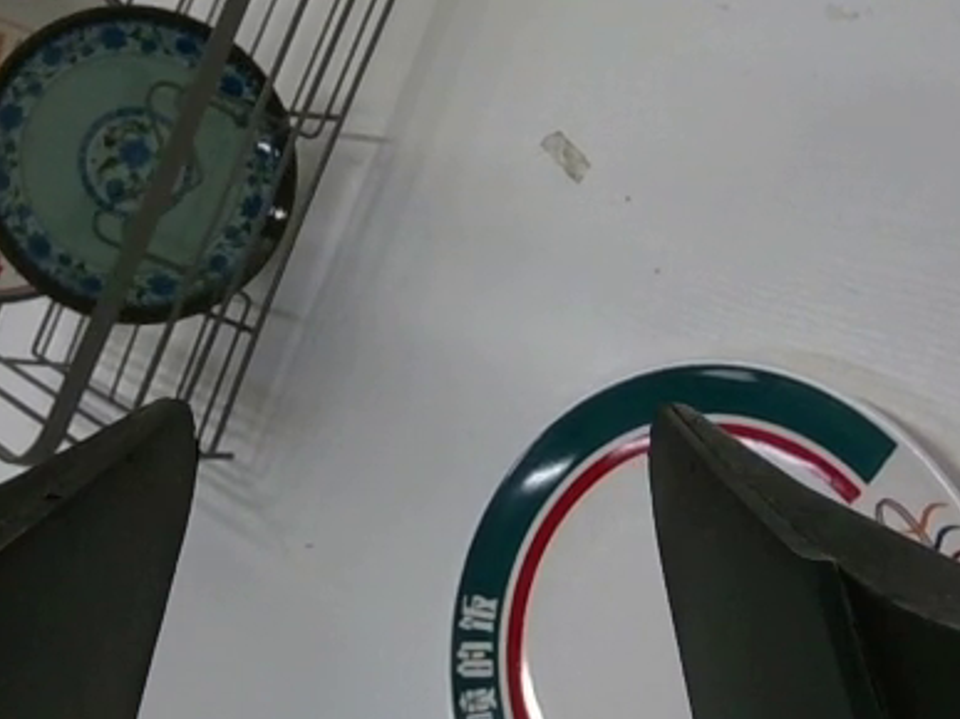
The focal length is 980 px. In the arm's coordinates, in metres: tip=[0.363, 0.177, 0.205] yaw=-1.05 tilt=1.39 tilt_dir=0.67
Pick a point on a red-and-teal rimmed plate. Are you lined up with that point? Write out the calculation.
Red-and-teal rimmed plate: at (569, 700)
Where the gripper would land if it went straight down: (844, 594)
Offset right in the image ≈ -0.092 m
Offset up in the image ≈ -0.024 m
Image right, in the arm's axes = (cos(yaw), sin(yaw)) = (cos(-1.05), sin(-1.05)) = (0.498, -0.867)
Image up, in the arm's axes = (-sin(yaw), cos(yaw)) = (0.867, 0.498)
Move = offset right × image right + offset up × image up = -0.092 × (0.498, -0.867) + (-0.024) × (0.867, 0.498) = (-0.067, 0.068) m
Goal = tip + move = (0.363, 0.177) + (-0.067, 0.068) = (0.296, 0.245) m
Distance to move = √((-0.067)² + 0.068²) = 0.095 m
Lined up (within 0.02 m)? 0.095 ≥ 0.02, so no
